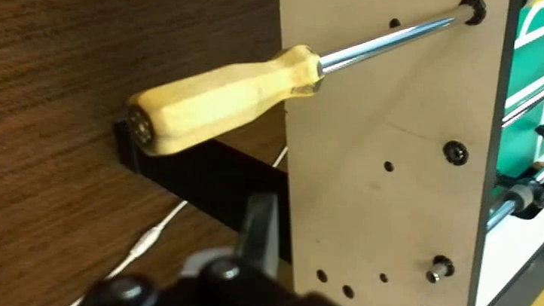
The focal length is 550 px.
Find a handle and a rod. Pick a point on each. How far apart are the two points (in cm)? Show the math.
Handle: pixel (193, 108), depth ~ 29.3 cm
Rod: pixel (343, 57), depth ~ 38.6 cm
Offset in the image plane ~ 9.4 cm
Depth offset = 38.6 - 29.3 = 9.3 cm
Straight-line distance = sqrt(offset in the image plane**2 + depth offset**2) = sqrt(9.4**2 + 9.3**2) = 13.2 cm
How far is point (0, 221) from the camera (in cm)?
111.7
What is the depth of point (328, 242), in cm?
80.0
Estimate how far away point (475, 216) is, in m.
0.601
